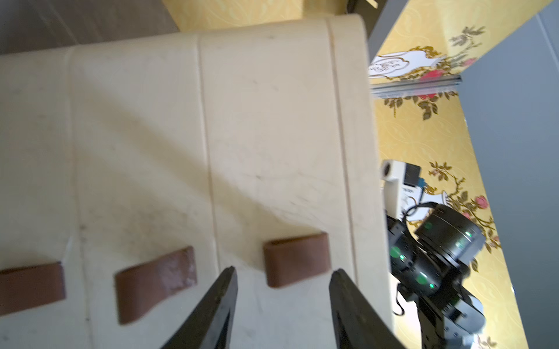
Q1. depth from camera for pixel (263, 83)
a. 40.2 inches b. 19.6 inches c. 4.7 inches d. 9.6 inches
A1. c.

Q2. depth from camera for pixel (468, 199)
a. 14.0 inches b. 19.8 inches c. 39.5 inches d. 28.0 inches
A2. d.

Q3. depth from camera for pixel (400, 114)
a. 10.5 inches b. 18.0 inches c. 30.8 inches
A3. c.

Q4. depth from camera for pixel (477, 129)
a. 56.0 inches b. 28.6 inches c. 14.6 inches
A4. b.

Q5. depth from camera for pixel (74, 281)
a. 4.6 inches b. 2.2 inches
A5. a.

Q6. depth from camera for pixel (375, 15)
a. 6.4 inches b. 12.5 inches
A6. b.

